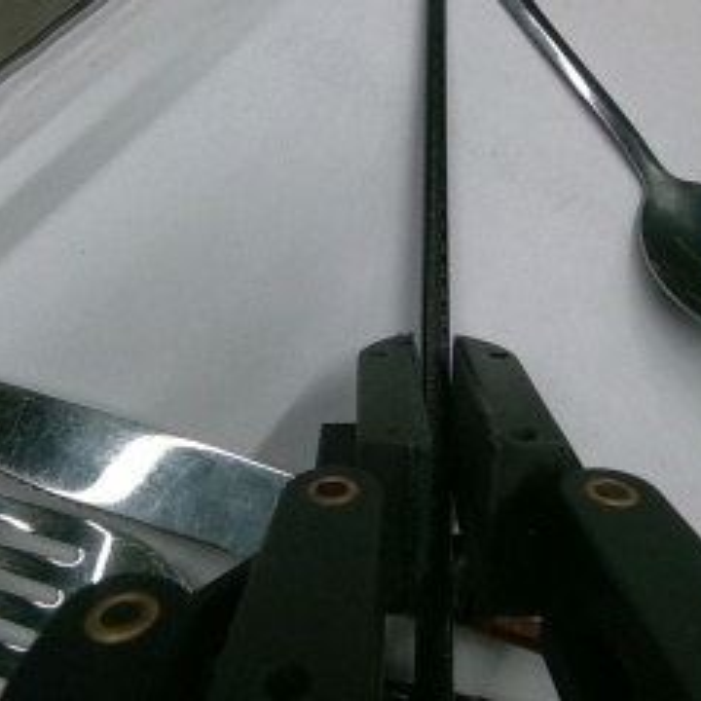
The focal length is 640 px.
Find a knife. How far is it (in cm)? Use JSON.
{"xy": [132, 471], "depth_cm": 10.5}
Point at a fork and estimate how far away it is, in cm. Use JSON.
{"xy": [106, 553], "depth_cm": 10.1}
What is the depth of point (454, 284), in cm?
12.6
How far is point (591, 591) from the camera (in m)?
0.063
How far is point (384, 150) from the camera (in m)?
0.136
